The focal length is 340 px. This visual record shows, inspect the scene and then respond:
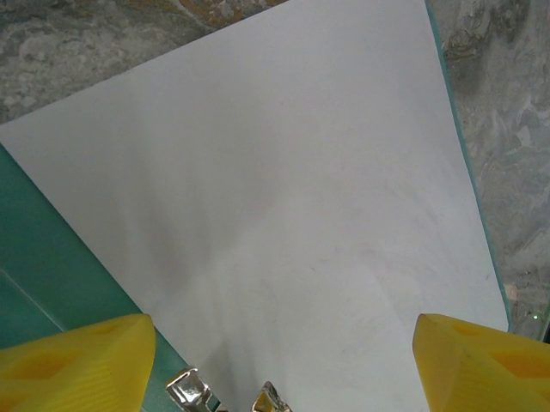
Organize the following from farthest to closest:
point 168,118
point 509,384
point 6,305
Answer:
point 168,118 > point 6,305 > point 509,384

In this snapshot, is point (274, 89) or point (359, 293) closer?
point (274, 89)

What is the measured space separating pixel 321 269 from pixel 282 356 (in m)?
0.039

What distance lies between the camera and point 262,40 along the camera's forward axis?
12.5 centimetres

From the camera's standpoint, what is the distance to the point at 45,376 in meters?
0.063

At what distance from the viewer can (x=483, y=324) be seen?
25.8cm

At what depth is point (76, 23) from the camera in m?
0.089

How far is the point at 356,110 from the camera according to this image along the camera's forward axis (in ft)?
0.519

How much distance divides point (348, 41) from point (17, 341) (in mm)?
162

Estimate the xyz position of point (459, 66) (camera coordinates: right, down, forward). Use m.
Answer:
(0.120, -0.093, 0.222)

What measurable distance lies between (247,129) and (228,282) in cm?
5.5

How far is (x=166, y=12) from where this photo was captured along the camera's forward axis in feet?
0.338

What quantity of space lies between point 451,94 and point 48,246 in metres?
0.231

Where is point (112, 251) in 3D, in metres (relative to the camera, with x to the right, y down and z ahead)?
(-0.047, 0.013, 0.095)

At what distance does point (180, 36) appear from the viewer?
10.6 centimetres

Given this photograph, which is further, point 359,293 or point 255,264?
point 359,293

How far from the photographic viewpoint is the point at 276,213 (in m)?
0.131

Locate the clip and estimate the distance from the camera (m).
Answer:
(193, 390), 0.111 m
